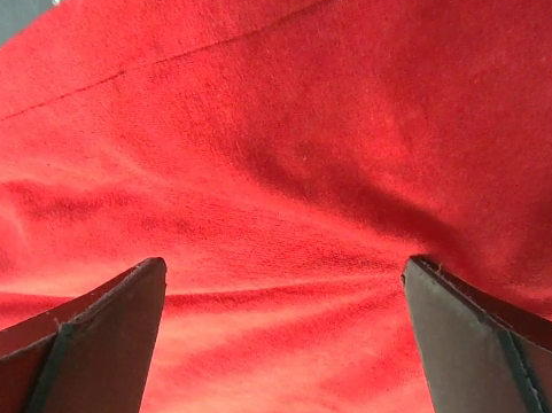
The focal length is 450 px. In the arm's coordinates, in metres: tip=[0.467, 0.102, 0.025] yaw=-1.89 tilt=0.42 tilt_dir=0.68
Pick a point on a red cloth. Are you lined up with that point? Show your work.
Red cloth: at (282, 111)
Where the gripper would land: (292, 249)
Gap right in the picture ≈ -0.003 m
Gap up in the picture ≈ 0.052 m
Picture right, in the arm's axes = (cos(yaw), sin(yaw)) = (cos(-1.89), sin(-1.89)) = (-0.314, -0.949)
Picture up, in the arm's axes = (-sin(yaw), cos(yaw)) = (0.949, -0.314)
Move = gap right × picture right + gap up × picture up = -0.003 × (-0.314, -0.949) + 0.052 × (0.949, -0.314) = (0.050, -0.013) m
Target = tip + move = (0.467, 0.102) + (0.050, -0.013) = (0.517, 0.089) m
Distance to move = √(0.050² + (-0.013)²) = 0.052 m
Lined up (within 0.02 m)? 0.052 ≥ 0.02, so no
